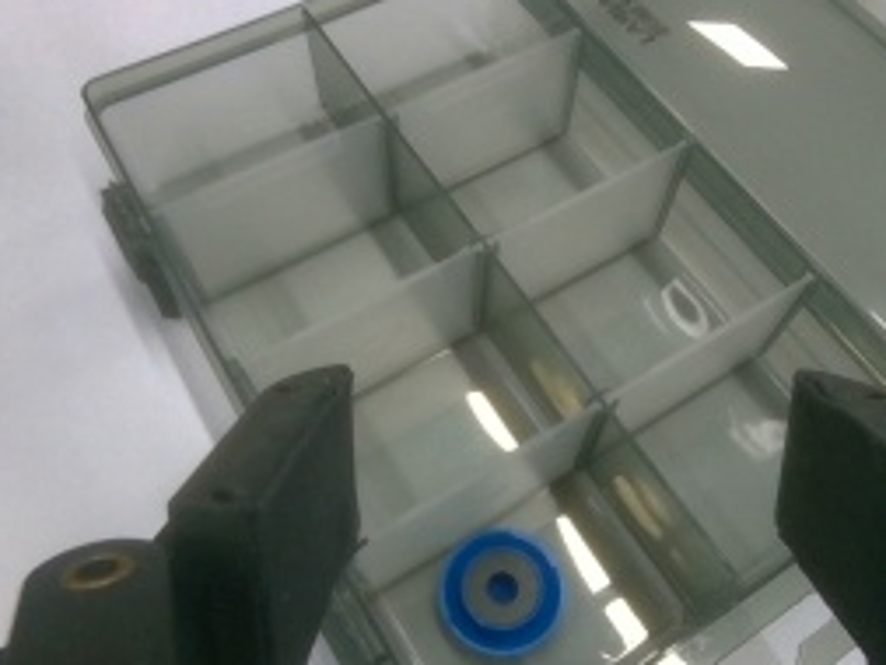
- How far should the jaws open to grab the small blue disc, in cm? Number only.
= 2.8
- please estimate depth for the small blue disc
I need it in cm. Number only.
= 18.1
